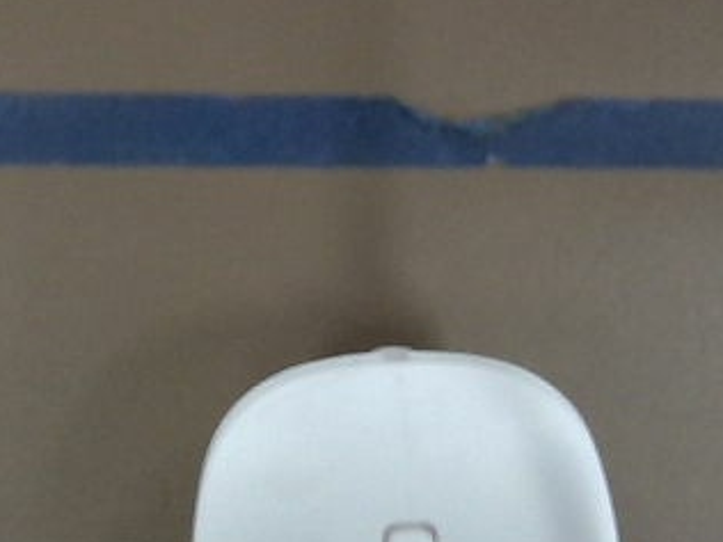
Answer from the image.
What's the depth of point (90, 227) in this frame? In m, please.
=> The distance from the camera to point (90, 227) is 0.151 m.
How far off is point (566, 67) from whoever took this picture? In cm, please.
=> Point (566, 67) lies at roughly 15.5 cm from the camera.
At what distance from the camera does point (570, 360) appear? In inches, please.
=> The camera sees point (570, 360) at a depth of 6.4 in.
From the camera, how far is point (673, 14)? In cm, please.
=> From the lens, point (673, 14) is about 15.6 cm away.
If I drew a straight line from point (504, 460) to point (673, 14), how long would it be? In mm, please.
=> From point (504, 460) to point (673, 14) it is 68 mm.
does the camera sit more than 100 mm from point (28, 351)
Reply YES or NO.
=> YES.
